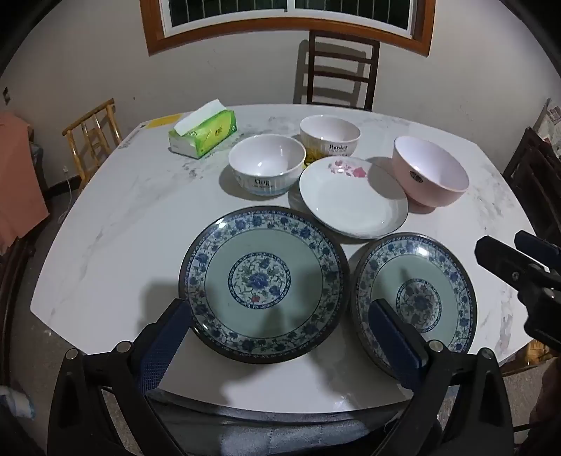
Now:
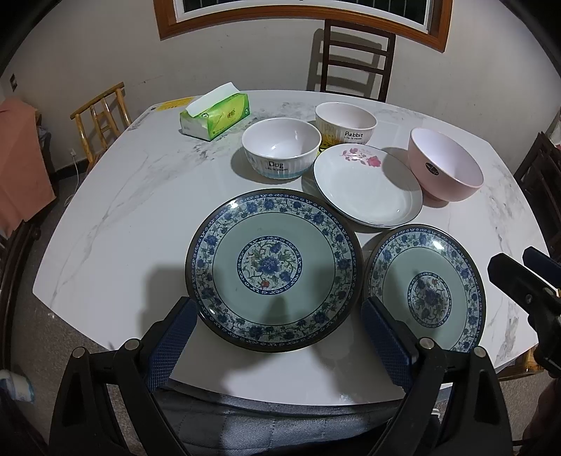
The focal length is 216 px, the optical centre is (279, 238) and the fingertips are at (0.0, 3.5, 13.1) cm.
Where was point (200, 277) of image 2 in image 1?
[193, 294]
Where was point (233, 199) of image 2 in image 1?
[222, 218]
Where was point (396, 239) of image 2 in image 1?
[383, 248]
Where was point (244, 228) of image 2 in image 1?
[234, 245]
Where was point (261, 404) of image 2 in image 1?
[258, 414]
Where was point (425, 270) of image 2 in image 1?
[413, 277]
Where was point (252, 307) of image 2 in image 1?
[244, 321]
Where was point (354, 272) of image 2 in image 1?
[341, 284]
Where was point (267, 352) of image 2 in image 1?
[260, 364]
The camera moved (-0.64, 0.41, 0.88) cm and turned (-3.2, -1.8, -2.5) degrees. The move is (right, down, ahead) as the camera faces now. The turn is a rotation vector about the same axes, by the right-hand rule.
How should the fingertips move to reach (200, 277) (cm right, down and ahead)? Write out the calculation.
In image 1: (193, 294)
Lens distortion: small
Without the rotation = (193, 294) rotated by (3.2, 1.8, 2.5) degrees = (200, 277)
Disparity in x = 200 − 200 = 0 px, too small to triangulate
Estimated depth ≈ 22.7 cm
Right of the camera ≈ -8.8 cm
Down from the camera ≈ 4.4 cm
Offset = (right, down, depth) − fingertips = (-8.8, 4.4, 22.7) − (0.0, 3.5, 13.1) = (-8.8, 0.9, 9.6) cm
If I closed now, would that point be between the fingertips? no
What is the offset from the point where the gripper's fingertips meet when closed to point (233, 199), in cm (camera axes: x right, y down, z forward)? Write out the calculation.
In image 1: (222, 218)
Lens distortion: small
Without the rotation = (222, 218) rotated by (3.2, 1.8, 2.5) degrees = (230, 204)
Disparity in y = 204 − 199 = 5 px, too small to triangulate
Estimated depth ≈ 27.3 cm
Right of the camera ≈ -6.0 cm
Down from the camera ≈ -5.0 cm
Offset = (right, down, depth) − fingertips = (-6.0, -5.0, 27.3) − (0.0, 3.5, 13.1) = (-6.0, -8.5, 14.2) cm
If I closed now, would that point be between the fingertips? no
